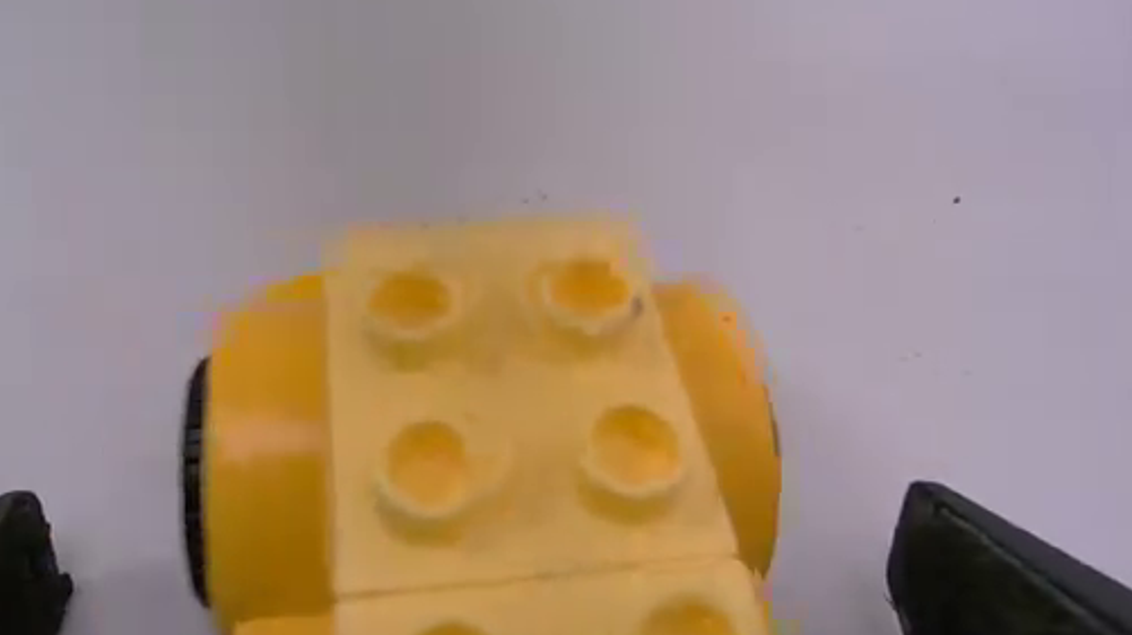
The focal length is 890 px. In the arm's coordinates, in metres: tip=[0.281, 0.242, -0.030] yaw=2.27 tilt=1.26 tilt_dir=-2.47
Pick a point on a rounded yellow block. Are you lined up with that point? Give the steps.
Rounded yellow block: at (267, 435)
Going straight down, the gripper lands at: (474, 538)
Error right in the picture ≈ -0.020 m
Error up in the picture ≈ -0.001 m
Picture right, in the arm's axes = (cos(yaw), sin(yaw)) = (cos(2.27), sin(2.27)) = (-0.644, 0.765)
Picture up, in the arm's axes = (-sin(yaw), cos(yaw)) = (-0.765, -0.644)
Move = error right × picture right + error up × picture up = -0.020 × (-0.644, 0.765) + (-0.001) × (-0.765, -0.644) = (0.014, -0.015) m
Target = tip + move = (0.281, 0.242) + (0.014, -0.015) = (0.295, 0.227) m
Distance to move = √(0.014² + (-0.015)²) = 0.021 m
Lined up (within 0.02 m)? 0.021 ≥ 0.02, so no
